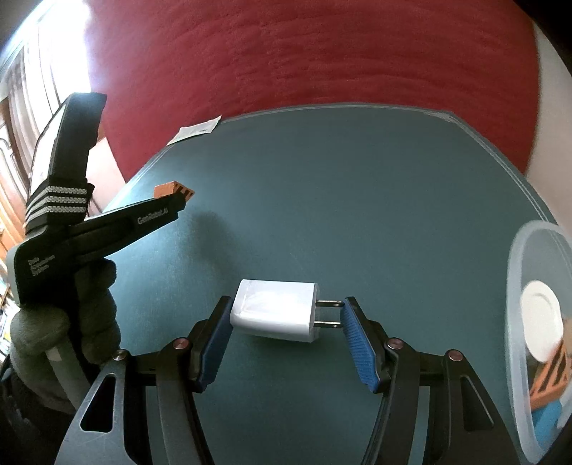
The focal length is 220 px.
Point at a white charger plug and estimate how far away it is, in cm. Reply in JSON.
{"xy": [275, 310], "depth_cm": 10.6}
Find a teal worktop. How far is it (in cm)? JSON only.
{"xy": [358, 200], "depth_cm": 20.5}
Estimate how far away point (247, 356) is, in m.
0.126
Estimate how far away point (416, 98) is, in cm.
39.8
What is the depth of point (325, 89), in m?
0.449
